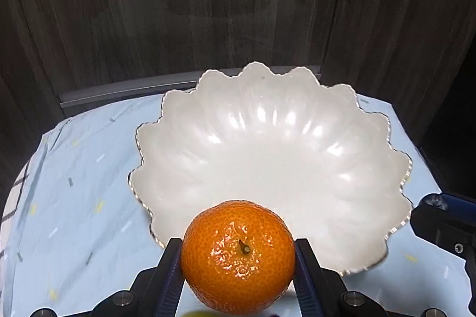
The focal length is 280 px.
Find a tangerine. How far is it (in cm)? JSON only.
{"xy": [237, 256], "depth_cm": 9.6}
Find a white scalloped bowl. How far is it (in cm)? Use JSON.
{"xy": [291, 144], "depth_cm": 35.9}
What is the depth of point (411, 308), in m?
0.23
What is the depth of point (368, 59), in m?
0.57
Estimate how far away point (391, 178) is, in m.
0.28
